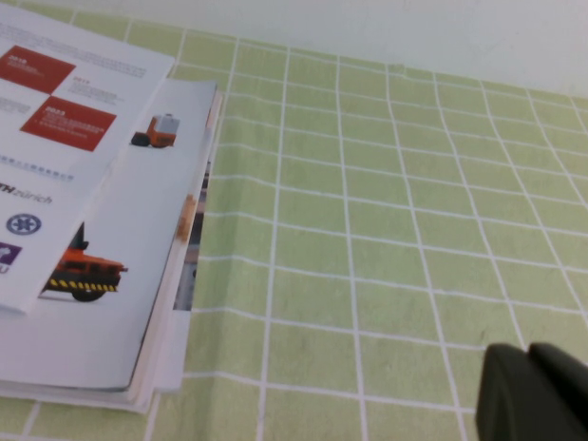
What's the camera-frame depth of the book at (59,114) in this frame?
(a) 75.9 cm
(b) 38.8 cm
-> b
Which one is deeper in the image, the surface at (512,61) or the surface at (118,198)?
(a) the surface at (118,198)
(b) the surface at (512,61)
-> b
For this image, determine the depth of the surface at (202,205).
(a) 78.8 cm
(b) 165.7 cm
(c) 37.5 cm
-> c
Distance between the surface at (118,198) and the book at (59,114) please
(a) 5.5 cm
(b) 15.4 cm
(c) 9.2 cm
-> c
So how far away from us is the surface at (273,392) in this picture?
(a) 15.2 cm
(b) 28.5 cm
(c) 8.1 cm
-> b
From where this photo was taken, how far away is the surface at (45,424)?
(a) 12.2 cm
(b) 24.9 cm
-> b
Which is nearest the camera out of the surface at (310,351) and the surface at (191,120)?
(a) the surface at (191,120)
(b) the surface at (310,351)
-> b
